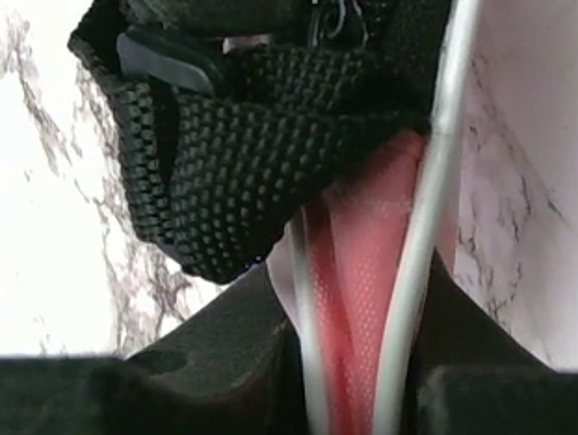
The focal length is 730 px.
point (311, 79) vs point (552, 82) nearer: Point (311, 79).
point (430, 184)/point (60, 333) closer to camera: Point (430, 184).
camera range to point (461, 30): 7.7cm.
